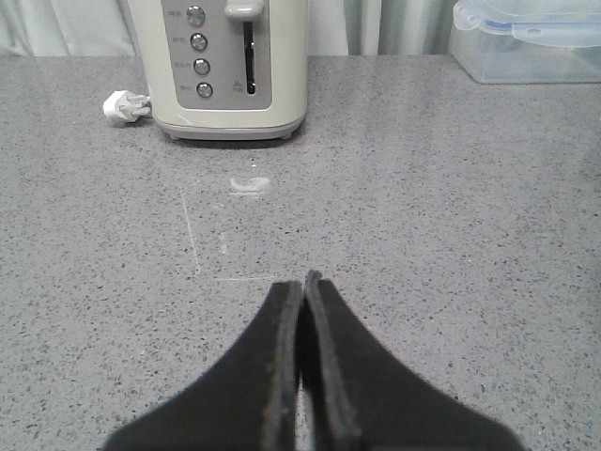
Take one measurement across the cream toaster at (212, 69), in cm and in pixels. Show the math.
True span ≈ 14.2 cm
Endpoints: (145, 69), (306, 69)
Span in the image = 306 - 145 = 161 px
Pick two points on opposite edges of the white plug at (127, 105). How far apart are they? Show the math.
True span ≈ 3.1 cm
Endpoints: (127, 91), (127, 121)
Span in the image = 121 - 91 = 30 px
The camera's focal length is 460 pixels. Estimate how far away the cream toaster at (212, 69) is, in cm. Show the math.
Depth = focal length * true span / span in the image = 460 * 14.2 / 161 = 40.6 cm
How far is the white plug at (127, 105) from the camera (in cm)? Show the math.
Depth = focal length * true span / span in the image = 460 * 3.1 / 30 = 47.5 cm
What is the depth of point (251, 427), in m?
0.06
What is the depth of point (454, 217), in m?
0.37
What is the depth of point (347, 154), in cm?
44.4
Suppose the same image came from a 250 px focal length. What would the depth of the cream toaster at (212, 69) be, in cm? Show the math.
Depth = focal length * true span / span in the image = 250 * 14.2 / 161 = 22.0 cm
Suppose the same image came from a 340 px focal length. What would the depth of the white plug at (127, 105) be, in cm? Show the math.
Depth = focal length * true span / span in the image = 340 * 3.1 / 30 = 35.1 cm
